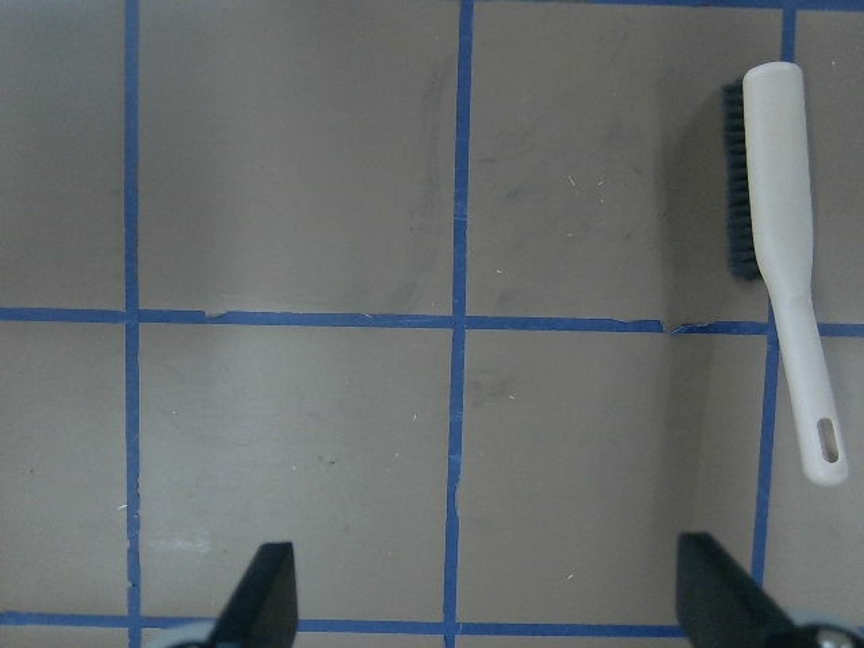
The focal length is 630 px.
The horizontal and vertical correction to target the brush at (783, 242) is 22cm to the right and 9cm up.
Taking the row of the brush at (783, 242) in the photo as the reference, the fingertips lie below it.
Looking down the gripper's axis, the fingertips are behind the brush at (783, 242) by 26cm.
